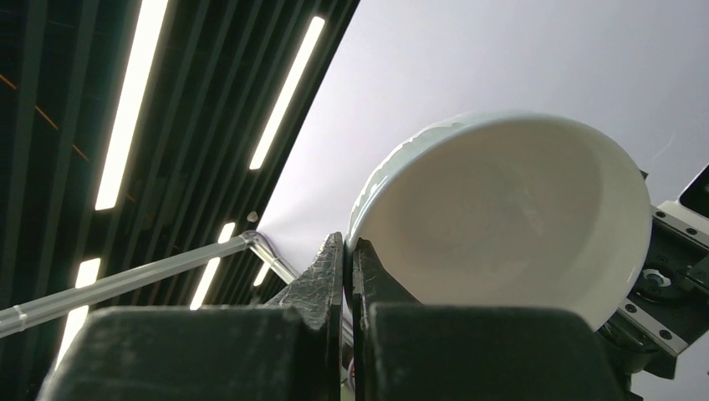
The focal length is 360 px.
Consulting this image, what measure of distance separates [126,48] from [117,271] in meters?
1.43

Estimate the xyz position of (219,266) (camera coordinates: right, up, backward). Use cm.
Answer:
(-117.4, -55.1, -308.4)

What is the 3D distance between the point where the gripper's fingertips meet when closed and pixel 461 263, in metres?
0.07

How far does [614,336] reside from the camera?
0.26m

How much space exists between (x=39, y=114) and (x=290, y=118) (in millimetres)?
1493

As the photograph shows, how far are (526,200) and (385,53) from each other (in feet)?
2.22

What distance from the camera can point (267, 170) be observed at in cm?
288.8

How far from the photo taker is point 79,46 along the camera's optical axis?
1340mm

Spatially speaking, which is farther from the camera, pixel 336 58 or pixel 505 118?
pixel 336 58

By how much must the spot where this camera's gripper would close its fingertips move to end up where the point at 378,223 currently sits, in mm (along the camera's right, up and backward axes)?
(13, 7, -11)

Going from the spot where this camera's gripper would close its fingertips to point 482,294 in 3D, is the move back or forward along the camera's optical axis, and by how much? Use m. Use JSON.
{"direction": "forward", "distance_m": 0.036}

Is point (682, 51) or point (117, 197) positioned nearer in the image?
point (682, 51)

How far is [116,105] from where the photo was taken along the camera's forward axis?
157.9 centimetres

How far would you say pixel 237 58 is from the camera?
6.508 feet

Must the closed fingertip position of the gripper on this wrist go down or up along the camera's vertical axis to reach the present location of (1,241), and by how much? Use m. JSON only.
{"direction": "down", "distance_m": 0.158}

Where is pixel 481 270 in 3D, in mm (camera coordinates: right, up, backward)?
(64, -35, -186)

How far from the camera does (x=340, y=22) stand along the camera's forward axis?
2.49 meters

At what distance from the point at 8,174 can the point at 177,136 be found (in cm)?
75.4

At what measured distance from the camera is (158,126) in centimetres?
189.6

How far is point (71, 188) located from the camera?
5.876 feet

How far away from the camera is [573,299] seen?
16.7 centimetres

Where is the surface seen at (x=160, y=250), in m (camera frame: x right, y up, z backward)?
(-1.336, -0.332, -2.452)

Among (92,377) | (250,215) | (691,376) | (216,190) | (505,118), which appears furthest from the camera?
(250,215)

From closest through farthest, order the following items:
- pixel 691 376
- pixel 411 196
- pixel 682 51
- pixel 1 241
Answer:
pixel 411 196 < pixel 682 51 < pixel 691 376 < pixel 1 241

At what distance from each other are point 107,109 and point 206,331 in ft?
6.42

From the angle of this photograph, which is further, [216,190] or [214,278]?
[214,278]

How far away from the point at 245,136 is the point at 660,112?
229.5cm
